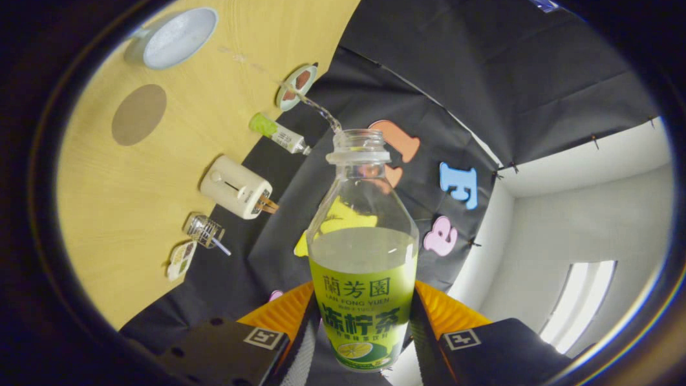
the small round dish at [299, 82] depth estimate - 58.5 centimetres
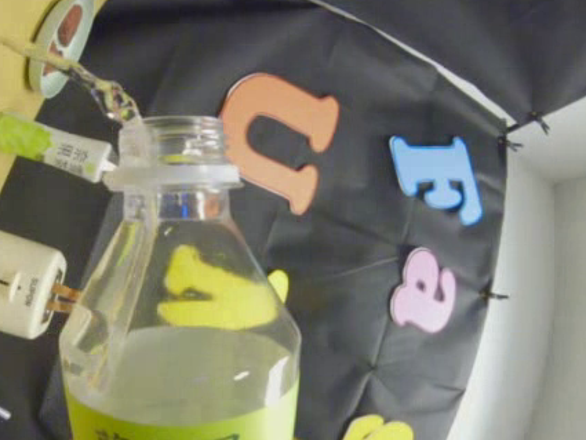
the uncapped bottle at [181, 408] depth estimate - 8.4 centimetres
